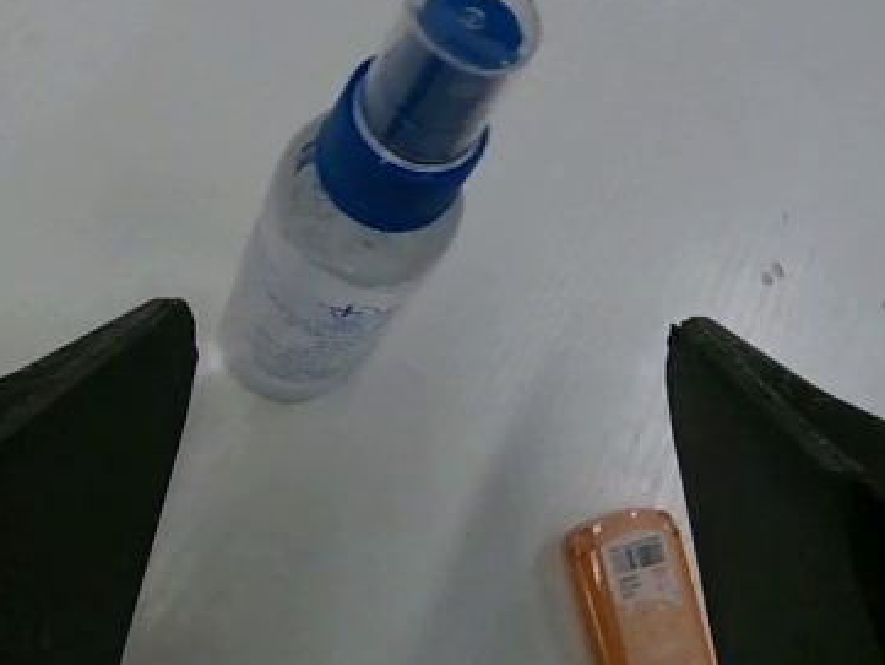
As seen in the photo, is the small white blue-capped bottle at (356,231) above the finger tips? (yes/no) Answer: Yes.
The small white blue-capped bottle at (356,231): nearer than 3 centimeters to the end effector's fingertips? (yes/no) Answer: Yes.
